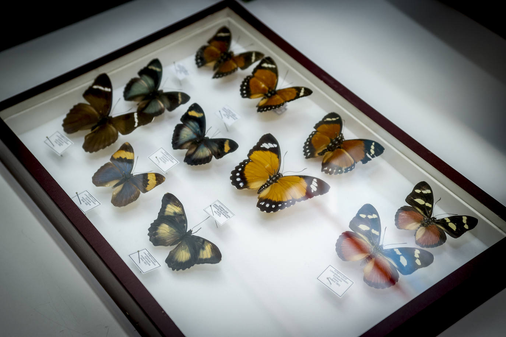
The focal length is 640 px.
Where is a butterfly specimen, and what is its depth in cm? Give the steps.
Position in the image: (273, 178)
Endpoints: (241, 162), (312, 197)
Apparent size = sqrt((312 - 241)**2 + (197 - 162)**2) = 79 px
Physical size ~ 5.8 cm
Depth = focal length * physical size / apparent size = 640 * 5.8 / 79 = 47.0 cm
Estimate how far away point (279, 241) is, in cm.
45.6
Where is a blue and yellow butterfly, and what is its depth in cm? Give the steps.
Position in the image: (180, 237)
Endpoints: (160, 209), (200, 262)
Apparent size = sqrt((200 - 160)**2 + (262 - 209)**2) = 66 px
Physical size ~ 4.7 cm
Depth = focal length * physical size / apparent size = 640 * 4.7 / 66 = 45.6 cm
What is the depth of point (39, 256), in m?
0.462
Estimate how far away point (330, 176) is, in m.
0.485
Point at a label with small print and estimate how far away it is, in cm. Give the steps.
Position in the image: (335, 281)
Endpoints: (322, 272), (347, 289)
Apparent size = sqrt((347 - 322)**2 + (289 - 272)**2) = 30 px
Physical size ~ 2.1 cm
Depth = focal length * physical size / apparent size = 640 * 2.1 / 30 = 44.8 cm
